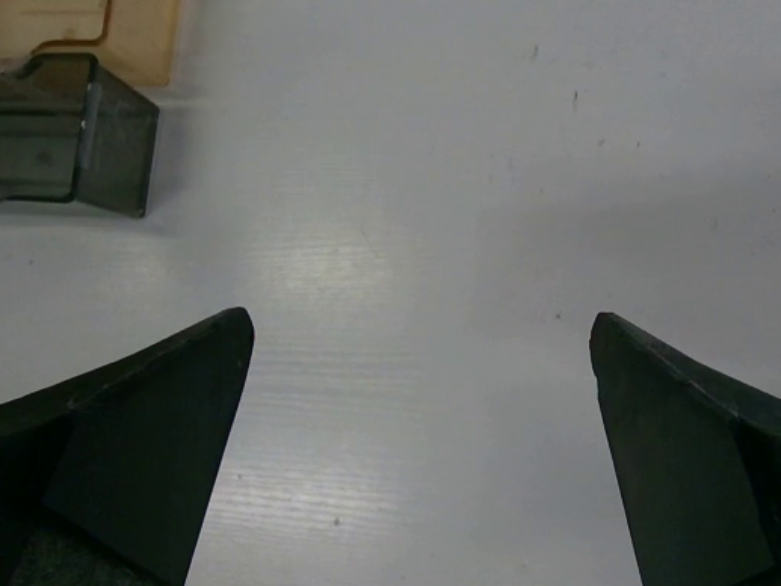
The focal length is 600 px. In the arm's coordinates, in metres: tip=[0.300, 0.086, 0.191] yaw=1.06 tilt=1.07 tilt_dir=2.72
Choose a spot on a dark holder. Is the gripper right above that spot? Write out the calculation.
Dark holder: pixel (53, 132)
Spot straight below the gripper: (483, 344)
Gap right in the image ≈ -0.267 m
Gap up in the image ≈ 0.129 m
Image right, in the arm's axes = (cos(yaw), sin(yaw)) = (cos(1.06), sin(1.06)) = (0.489, 0.872)
Image up, in the arm's axes = (-sin(yaw), cos(yaw)) = (-0.872, 0.489)
Move = gap right × image right + gap up × image up = -0.267 × (0.489, 0.872) + 0.129 × (-0.872, 0.489) = (-0.243, -0.170) m
Goal = tip + move = (0.300, 0.086) + (-0.243, -0.170) = (0.057, -0.084) m
Length of the move = √((-0.243)² + (-0.170)²) = 0.297 m
Lined up (within 0.02 m)? 0.297 ≥ 0.02, so no
